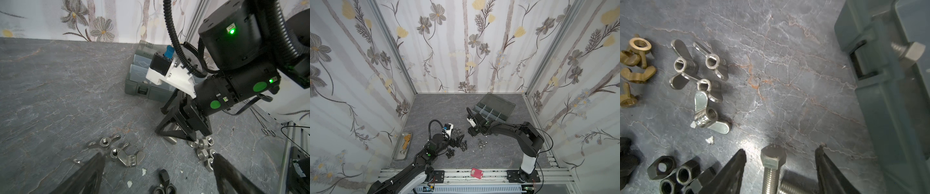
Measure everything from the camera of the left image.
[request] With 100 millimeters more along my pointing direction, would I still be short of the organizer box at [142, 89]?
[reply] Yes
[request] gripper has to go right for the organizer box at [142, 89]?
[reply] No
